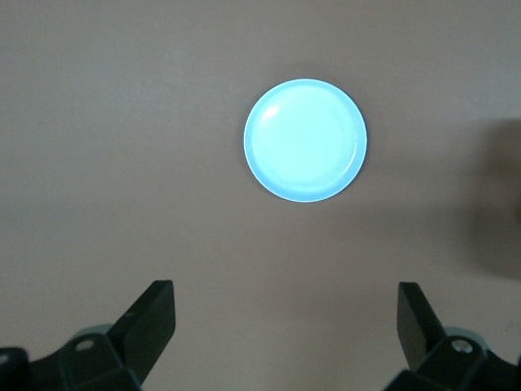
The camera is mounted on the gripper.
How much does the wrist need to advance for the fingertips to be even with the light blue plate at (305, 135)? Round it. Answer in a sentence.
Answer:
The light blue plate lies ahead of the gripper tips, along the gripper axis, by 43 centimetres.
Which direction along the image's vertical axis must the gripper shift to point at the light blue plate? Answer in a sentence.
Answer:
To point right at the light blue plate, the image-frame shift for the gripper is up.
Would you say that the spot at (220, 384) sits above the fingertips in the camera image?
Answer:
No.
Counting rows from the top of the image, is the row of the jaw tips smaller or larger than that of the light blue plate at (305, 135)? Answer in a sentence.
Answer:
The row number is larger for the jaw tips.
